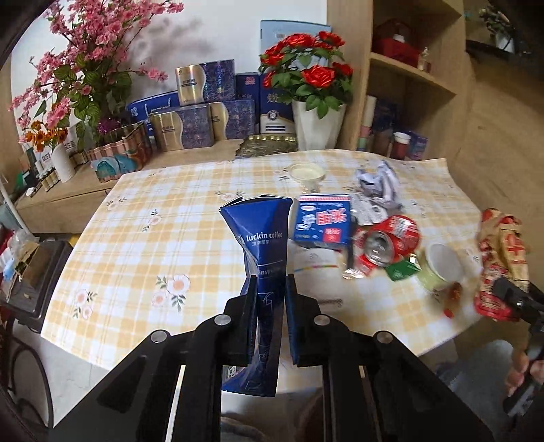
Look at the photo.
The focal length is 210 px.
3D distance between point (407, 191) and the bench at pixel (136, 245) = 26.2 inches.
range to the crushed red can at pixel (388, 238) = 10.2 inches.
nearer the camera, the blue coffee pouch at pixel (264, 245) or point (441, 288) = The blue coffee pouch at pixel (264, 245).
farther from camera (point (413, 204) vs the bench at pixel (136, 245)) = Point (413, 204).
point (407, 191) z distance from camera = 19.1 inches.
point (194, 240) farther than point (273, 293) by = 9.7 inches.
